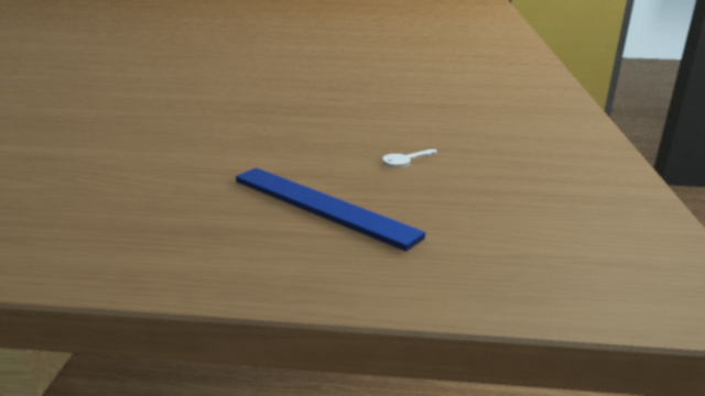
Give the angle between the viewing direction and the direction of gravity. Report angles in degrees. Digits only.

64

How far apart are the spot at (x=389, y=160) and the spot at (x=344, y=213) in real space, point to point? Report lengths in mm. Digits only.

100

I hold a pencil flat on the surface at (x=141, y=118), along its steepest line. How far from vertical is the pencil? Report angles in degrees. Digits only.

90

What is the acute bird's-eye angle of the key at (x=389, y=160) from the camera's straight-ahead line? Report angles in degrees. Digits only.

58

